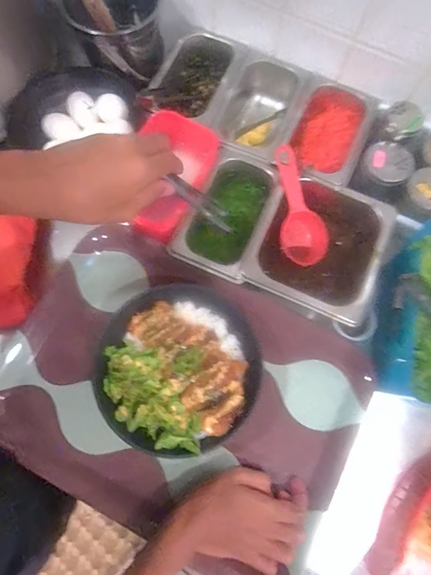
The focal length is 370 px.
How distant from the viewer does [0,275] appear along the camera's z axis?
0.473 metres

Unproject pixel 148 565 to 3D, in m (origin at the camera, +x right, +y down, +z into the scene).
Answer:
(-0.063, 0.261, 0.350)

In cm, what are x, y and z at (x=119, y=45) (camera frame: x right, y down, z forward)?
(-12.9, -32.5, 49.9)

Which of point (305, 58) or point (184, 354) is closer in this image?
point (184, 354)

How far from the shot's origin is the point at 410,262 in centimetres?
43.5

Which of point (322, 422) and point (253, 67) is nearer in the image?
point (322, 422)

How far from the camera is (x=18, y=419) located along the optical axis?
1.492ft

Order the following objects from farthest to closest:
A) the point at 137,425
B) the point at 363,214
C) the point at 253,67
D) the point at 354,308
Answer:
the point at 253,67 → the point at 363,214 → the point at 354,308 → the point at 137,425

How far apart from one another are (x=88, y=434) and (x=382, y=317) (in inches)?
15.75

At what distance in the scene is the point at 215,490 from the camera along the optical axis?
1.328ft

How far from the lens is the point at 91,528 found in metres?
0.988

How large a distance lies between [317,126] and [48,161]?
0.405 metres

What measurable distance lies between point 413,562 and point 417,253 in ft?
1.167

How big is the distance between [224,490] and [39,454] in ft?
0.747

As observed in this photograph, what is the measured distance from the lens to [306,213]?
0.504m

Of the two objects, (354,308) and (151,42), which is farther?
(151,42)

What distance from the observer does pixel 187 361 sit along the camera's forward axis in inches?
16.42

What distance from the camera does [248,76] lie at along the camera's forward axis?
55.9cm

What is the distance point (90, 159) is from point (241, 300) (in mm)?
260

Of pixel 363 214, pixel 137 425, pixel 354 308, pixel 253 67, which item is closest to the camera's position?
pixel 137 425

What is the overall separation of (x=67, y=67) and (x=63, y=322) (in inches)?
14.39

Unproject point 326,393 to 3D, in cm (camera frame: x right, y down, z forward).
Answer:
(14.0, 13.3, 46.9)

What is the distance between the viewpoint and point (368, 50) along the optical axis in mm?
488
